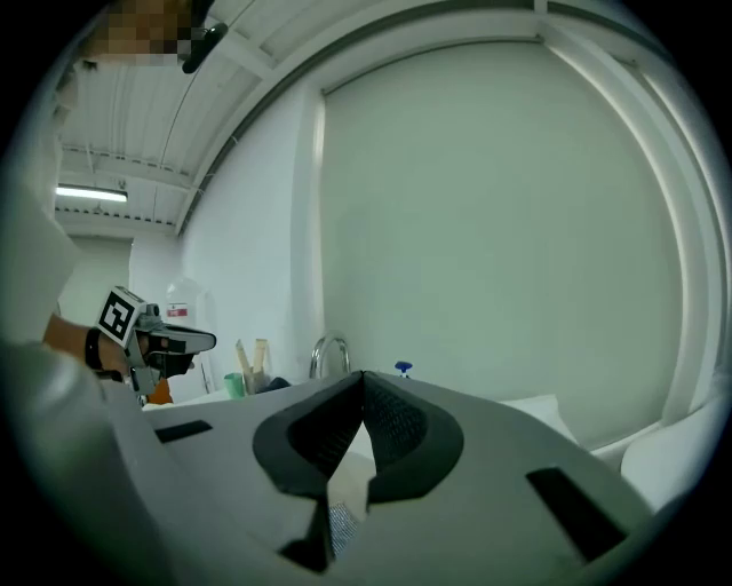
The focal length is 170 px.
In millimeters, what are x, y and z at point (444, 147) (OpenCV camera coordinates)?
(282, -513, 484)

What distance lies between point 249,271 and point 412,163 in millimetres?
848

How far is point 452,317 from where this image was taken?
1.558 ft

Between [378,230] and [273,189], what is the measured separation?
0.538 meters

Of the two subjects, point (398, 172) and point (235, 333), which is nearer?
point (398, 172)

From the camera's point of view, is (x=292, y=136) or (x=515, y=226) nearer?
(x=515, y=226)

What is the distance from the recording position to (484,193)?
1.419 ft

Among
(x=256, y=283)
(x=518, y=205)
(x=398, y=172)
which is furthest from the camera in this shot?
(x=256, y=283)

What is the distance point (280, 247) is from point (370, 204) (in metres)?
0.383

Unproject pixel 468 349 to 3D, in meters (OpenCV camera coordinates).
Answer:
(0.299, 0.175, 0.447)

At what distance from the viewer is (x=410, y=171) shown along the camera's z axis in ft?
1.785

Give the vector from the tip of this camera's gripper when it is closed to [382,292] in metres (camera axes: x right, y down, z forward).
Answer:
(0.064, -0.044, 0.475)

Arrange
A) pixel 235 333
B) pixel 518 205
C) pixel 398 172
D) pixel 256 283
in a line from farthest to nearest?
pixel 235 333 → pixel 256 283 → pixel 398 172 → pixel 518 205

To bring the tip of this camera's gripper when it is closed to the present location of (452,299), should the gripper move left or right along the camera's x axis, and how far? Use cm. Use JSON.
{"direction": "right", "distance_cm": 26.2}

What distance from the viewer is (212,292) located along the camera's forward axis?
1.063m

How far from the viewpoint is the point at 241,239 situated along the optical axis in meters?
0.809

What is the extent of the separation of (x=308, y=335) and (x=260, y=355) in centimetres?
22.1

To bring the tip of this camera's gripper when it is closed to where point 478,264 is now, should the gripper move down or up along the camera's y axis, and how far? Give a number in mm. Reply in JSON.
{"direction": "up", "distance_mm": 125}

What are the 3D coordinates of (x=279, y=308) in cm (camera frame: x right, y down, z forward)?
(-33.0, 7.2, 62.0)

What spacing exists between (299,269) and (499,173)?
77.1 cm

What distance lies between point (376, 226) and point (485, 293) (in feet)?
1.374

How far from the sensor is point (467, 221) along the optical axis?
0.460 m

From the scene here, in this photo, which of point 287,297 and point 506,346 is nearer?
point 506,346

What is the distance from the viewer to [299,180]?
0.646m

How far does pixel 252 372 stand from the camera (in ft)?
1.770

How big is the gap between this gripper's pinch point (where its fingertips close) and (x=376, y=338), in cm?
49.3

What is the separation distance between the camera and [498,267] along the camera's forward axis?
41.9 cm
